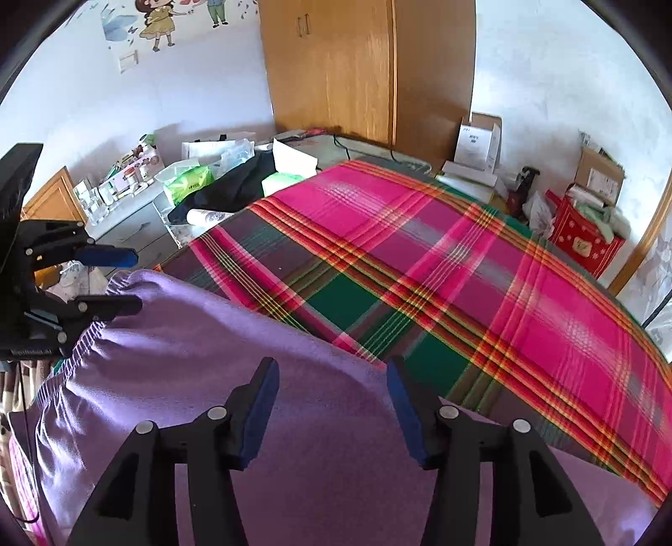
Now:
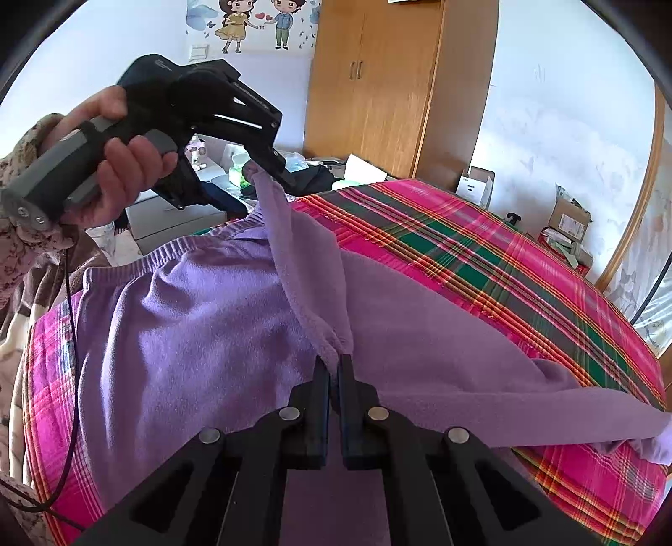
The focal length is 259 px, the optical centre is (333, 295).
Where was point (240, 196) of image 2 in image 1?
[167, 222]
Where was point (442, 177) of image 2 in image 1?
[435, 129]
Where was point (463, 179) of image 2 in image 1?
[463, 128]
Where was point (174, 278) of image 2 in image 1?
[44, 438]
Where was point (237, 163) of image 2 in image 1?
[166, 180]
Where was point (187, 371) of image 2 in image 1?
out of view
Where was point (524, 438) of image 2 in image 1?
out of view
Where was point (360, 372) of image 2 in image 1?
out of view
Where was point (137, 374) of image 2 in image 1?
out of view
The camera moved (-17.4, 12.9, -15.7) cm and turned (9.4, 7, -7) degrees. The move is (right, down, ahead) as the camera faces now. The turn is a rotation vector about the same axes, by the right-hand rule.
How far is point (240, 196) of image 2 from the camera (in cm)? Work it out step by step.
Match in image 1: (167, 222)
Lens distortion: too large to triangulate
Estimated depth ≈ 64.1 cm
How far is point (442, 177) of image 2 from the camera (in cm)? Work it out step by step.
Match in image 1: (435, 129)
Lens distortion: too large to triangulate
Estimated depth ≈ 108.6 cm
